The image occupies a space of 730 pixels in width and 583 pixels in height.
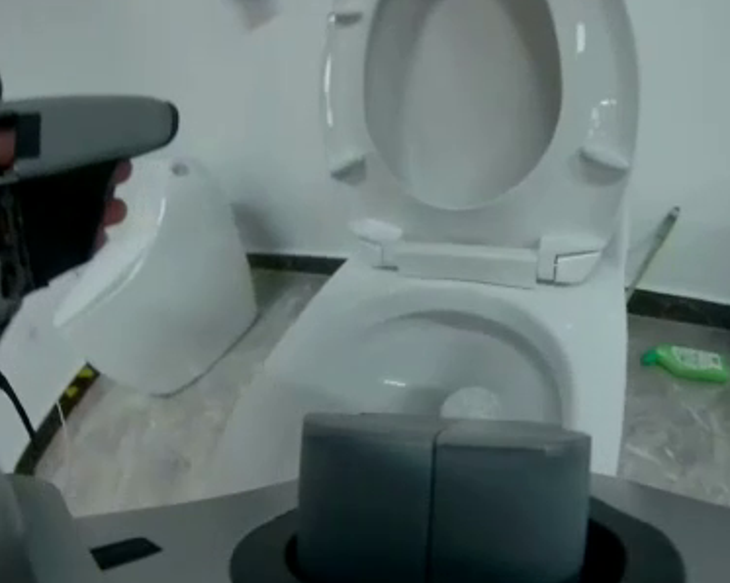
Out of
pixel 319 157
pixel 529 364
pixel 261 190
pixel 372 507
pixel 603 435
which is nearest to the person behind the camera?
pixel 372 507

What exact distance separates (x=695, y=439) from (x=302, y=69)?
1.34 meters

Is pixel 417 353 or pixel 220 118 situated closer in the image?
pixel 417 353

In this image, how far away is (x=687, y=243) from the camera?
0.43 meters

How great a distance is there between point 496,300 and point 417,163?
195 millimetres

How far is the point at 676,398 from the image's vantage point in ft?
1.38

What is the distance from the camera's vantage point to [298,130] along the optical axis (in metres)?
0.84

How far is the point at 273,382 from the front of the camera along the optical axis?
31.8cm

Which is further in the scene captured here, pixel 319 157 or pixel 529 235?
pixel 319 157

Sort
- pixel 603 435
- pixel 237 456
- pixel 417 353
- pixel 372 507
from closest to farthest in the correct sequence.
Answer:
pixel 372 507 < pixel 603 435 < pixel 237 456 < pixel 417 353

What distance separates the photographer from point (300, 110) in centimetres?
79.3

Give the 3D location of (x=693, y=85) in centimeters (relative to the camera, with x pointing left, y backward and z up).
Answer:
(-57.0, -27.1, 42.9)

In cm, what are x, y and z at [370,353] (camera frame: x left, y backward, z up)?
(-0.6, -39.2, -8.2)

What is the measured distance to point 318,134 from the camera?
0.82 metres

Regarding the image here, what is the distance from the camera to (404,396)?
420 mm

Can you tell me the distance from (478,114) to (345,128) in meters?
0.16

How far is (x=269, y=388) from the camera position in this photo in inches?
12.31

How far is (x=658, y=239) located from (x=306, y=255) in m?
1.15

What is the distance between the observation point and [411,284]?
0.38 metres

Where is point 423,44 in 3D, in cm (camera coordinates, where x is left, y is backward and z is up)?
(-4.8, -29.1, 29.0)

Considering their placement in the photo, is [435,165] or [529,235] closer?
[529,235]

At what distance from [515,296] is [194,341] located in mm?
959

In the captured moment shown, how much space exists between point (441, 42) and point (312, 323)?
365 mm
